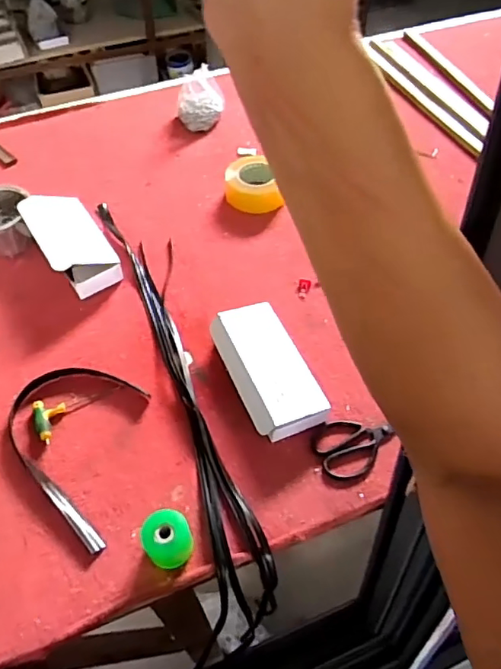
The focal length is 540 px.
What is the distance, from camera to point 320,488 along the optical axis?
748 millimetres

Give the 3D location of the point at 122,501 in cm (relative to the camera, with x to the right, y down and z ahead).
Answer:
(-17.8, 23.2, 74.6)

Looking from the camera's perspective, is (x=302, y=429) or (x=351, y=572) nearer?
(x=302, y=429)

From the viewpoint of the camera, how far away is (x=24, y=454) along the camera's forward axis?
0.782 metres

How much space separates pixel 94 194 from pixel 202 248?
31.3cm

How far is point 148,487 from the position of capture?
75.8 centimetres

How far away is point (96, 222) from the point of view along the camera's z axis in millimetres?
1076

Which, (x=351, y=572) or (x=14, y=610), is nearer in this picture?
(x=14, y=610)

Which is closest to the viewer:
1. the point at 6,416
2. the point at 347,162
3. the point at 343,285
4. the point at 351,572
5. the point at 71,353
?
the point at 347,162

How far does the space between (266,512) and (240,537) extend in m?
0.052

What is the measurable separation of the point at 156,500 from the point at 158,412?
141mm

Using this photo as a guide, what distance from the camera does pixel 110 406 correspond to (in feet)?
2.742

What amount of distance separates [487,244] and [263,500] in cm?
48.1

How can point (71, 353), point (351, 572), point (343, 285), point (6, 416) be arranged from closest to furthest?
point (343, 285) → point (6, 416) → point (71, 353) → point (351, 572)

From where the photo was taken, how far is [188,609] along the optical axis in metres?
0.915

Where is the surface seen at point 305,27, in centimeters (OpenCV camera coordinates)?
(1.9, -10.4, 18.1)

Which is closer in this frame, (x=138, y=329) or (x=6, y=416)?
(x=6, y=416)

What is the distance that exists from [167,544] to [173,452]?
0.509 feet

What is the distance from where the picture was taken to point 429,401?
27.0cm

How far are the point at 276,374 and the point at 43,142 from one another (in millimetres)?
904

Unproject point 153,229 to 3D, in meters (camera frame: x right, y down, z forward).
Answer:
(-0.198, -0.214, 1.096)

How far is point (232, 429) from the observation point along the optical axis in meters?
0.808

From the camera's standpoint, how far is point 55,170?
1233 mm
